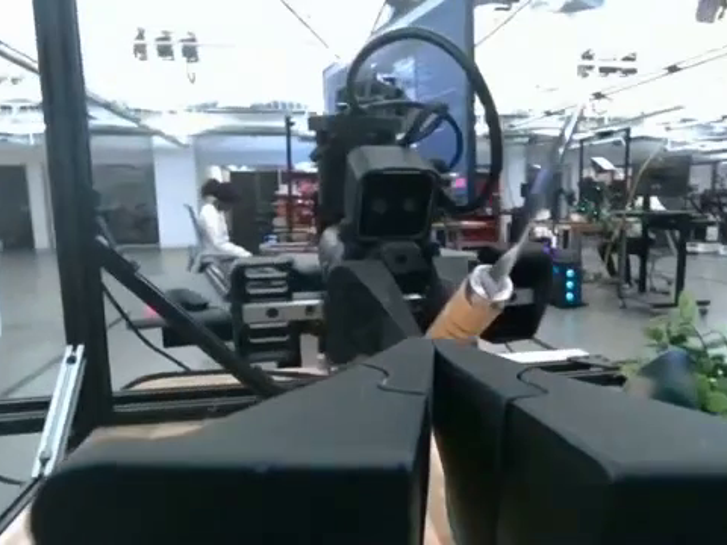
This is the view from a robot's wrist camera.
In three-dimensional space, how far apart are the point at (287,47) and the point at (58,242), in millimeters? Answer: 4760 millimeters
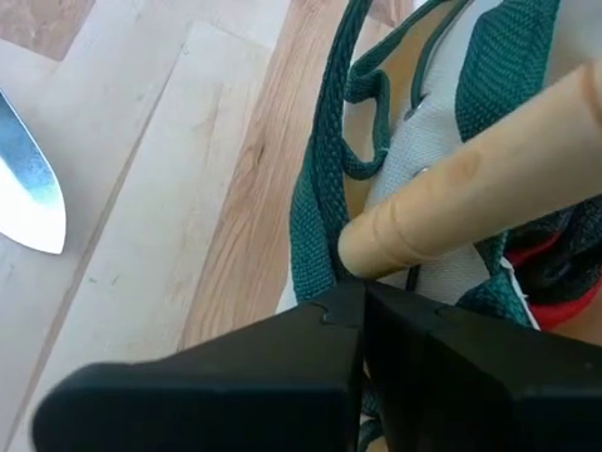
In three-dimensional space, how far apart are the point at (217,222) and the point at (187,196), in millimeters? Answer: 18 millimeters
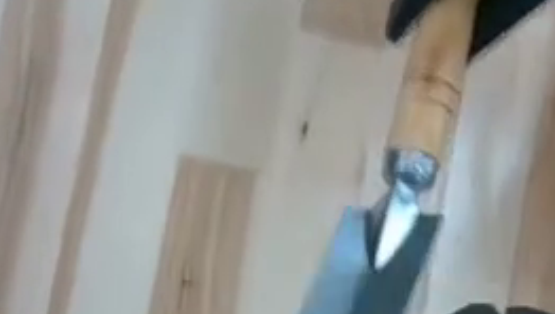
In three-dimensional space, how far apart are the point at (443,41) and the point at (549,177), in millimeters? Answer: 186 millimeters
